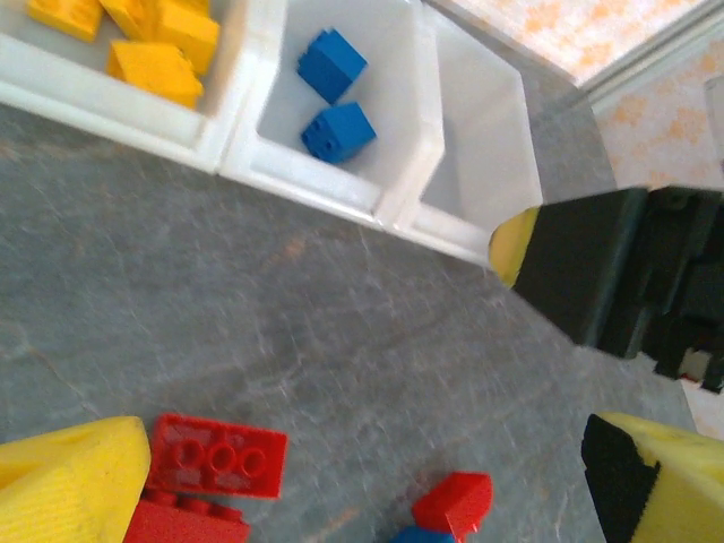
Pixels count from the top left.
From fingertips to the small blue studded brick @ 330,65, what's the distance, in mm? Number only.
309

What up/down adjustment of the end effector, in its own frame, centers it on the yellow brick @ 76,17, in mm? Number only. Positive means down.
-93

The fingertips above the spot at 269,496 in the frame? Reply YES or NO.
YES.

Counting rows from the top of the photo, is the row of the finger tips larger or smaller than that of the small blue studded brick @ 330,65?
Larger.

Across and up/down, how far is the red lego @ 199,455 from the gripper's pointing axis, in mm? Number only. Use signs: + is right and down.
[-77, 97]

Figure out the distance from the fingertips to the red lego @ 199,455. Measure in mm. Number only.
147

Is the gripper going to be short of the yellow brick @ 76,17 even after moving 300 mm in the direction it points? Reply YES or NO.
NO.

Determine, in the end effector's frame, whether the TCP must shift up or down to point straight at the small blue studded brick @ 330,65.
up

